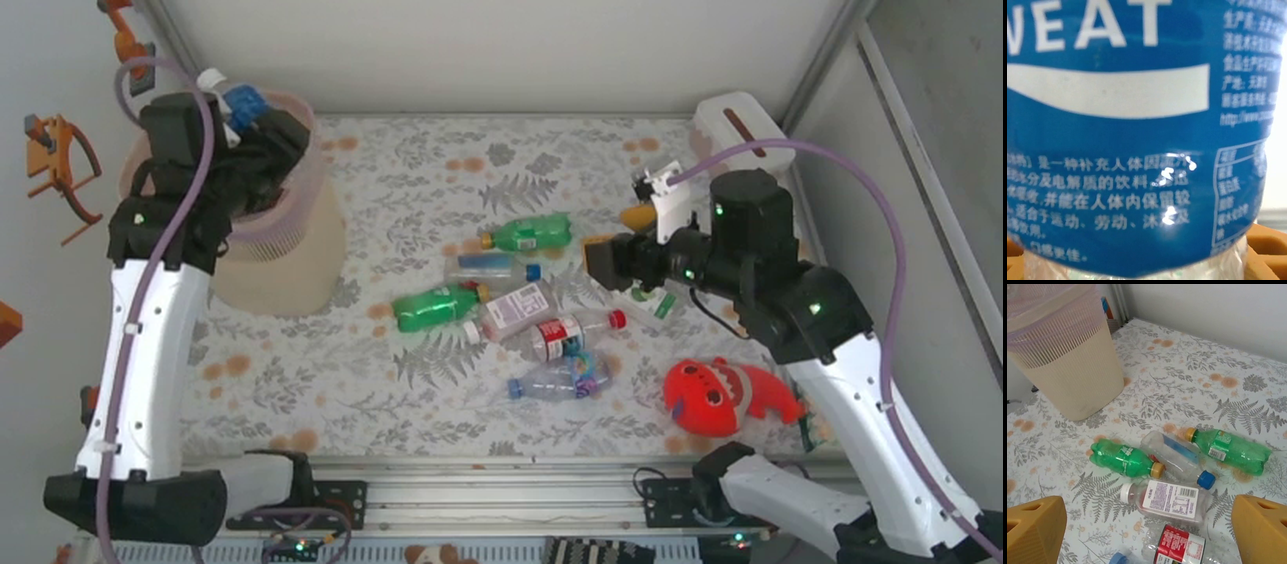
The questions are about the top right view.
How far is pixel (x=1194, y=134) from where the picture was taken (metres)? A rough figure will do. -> 0.05 m.
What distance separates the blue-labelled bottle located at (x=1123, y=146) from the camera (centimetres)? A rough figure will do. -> 5 cm.
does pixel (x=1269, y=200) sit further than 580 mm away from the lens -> Yes.
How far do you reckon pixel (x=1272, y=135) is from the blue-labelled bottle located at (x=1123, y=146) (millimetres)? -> 689 mm.
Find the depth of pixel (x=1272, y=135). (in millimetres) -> 645 mm.
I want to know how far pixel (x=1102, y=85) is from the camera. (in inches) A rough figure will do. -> 2 in.
